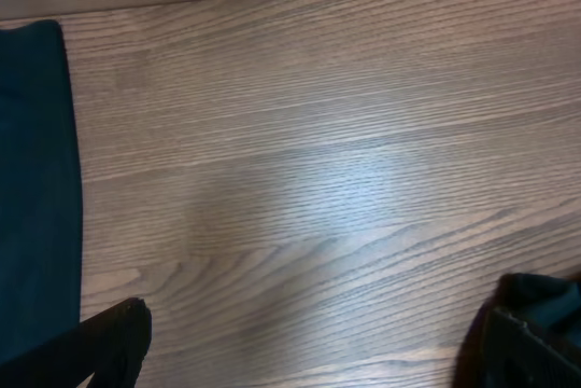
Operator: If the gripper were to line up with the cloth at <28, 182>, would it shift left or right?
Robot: left
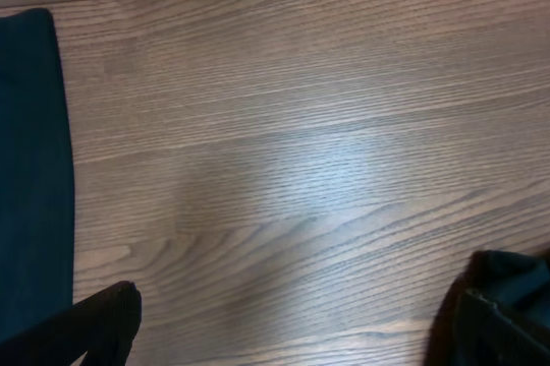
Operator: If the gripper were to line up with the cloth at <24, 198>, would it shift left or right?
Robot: left
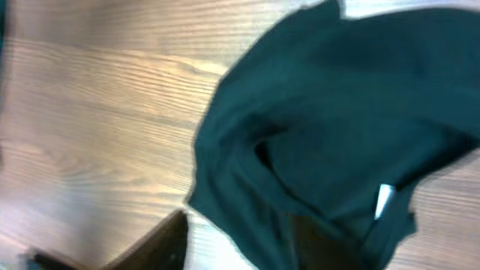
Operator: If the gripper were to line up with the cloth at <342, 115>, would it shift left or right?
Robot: right
